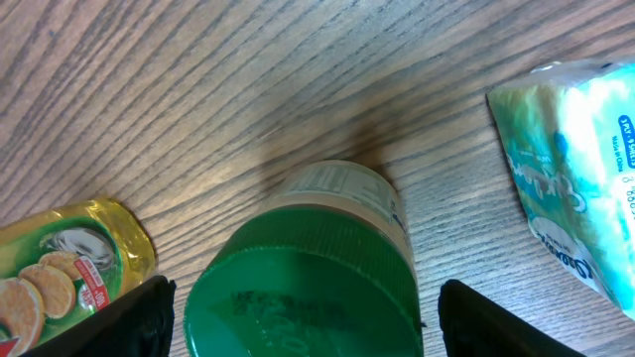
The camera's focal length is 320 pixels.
By my estimate, the spot at [43, 23] is 0.16 meters from the camera.
Of the spot at [589, 319] and the spot at [379, 217], the more distant from the viewpoint is the spot at [589, 319].
From the spot at [589, 319] to the spot at [43, 23] it is 0.31 meters.
